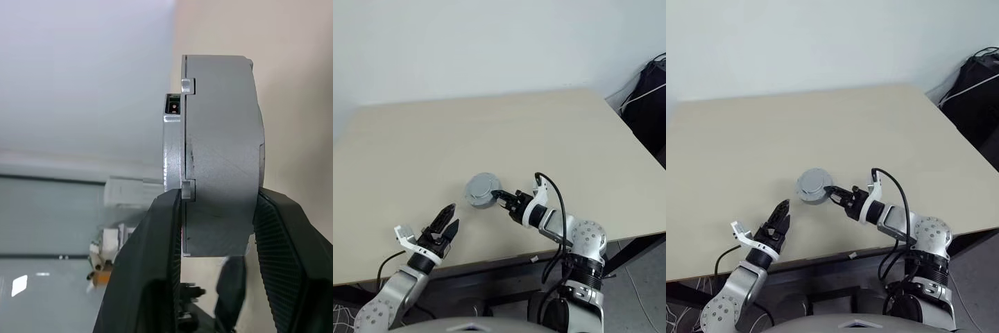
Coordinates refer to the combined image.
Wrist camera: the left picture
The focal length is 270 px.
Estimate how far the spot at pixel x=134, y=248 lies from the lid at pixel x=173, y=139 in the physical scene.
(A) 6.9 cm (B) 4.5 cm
(B) 4.5 cm
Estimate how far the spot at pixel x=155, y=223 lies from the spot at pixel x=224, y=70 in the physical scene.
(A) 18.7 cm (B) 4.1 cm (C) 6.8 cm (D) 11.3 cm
(C) 6.8 cm
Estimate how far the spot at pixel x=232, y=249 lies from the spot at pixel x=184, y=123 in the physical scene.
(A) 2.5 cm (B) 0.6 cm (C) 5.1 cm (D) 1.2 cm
(C) 5.1 cm
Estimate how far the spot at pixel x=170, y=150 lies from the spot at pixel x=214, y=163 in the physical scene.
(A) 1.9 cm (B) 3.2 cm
(A) 1.9 cm
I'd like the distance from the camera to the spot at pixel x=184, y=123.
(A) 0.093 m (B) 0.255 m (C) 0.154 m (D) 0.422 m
(A) 0.093 m
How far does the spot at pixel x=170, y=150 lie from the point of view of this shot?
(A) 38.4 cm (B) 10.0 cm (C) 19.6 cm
(B) 10.0 cm
